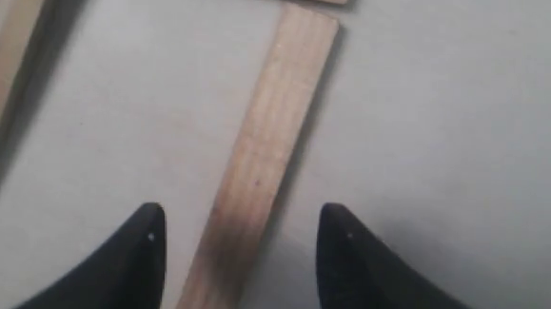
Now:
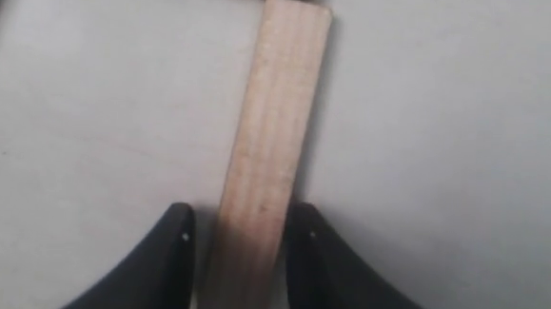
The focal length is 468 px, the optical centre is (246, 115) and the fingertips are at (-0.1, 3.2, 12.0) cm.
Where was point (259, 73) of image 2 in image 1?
[270, 68]
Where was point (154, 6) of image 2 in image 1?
[205, 7]
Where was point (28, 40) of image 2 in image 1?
[104, 33]
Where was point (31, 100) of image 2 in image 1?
[104, 82]
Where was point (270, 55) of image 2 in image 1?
[281, 54]
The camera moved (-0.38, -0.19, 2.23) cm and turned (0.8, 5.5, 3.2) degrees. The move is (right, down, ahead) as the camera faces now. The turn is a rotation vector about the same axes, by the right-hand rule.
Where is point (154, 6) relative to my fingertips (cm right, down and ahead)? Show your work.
Same point in image 1: (205, 7)
Lens distortion: small
Corrected for the turn = (205, 7) rotated by (-0.8, -5.5, -3.2) degrees = (154, 16)
Shift in y = 16 - 6 = 10 px
Pixels from centre = 16 - 115 = -99 px
Depth = (focal length * move down - pixels from centre * move ahead) / shift = (468 * (-0.19) - (-99) * 2.23) / 10 = (-88.92 - (-220.77)) / 10 = 131.85 / 10 = 13.2 cm
Right of the camera = (x - centre x) * depth / focal length = (154 - 246) * 13.2 / 468 = -2.6 cm
Down from the camera = (y - centre y) * depth / focal length = (6 - 115) * 13.2 / 468 = -3.1 cm
Offset = (right, down, depth) - fingertips = (-2.6, -3.1, 13.2) - (-0.1, 3.2, 12.0) = (-2.5, -6.3, 1.2) cm
Would closing now pinch that exact spot? no
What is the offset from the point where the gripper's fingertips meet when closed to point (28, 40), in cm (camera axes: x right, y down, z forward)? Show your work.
Same point in image 1: (104, 33)
Lens distortion: small
Corrected for the turn = (104, 33) rotated by (-0.8, -5.5, -3.2) degrees = (49, 47)
Shift in x = 49 - 28 = 21 px
Pixels from centre = 49 - 246 = -197 px
Depth = (focal length * move right - pixels from centre * move ahead) / shift = (468 * (-0.38) - (-197) * 2.23) / 21 = (-177.84 - (-439.31)) / 21 = 261.47 / 21 = 12.5 cm
Right of the camera = (x - centre x) * depth / focal length = (28 - 246) * 12.5 / 468 = -5.8 cm
Down from the camera = (y - centre y) * depth / focal length = (40 - 115) * 12.5 / 468 = -2.0 cm
Offset = (right, down, depth) - fingertips = (-5.8, -2.0, 12.5) - (-0.1, 3.2, 12.0) = (-5.7, -5.2, 0.5) cm
Would closing now pinch that exact spot? no
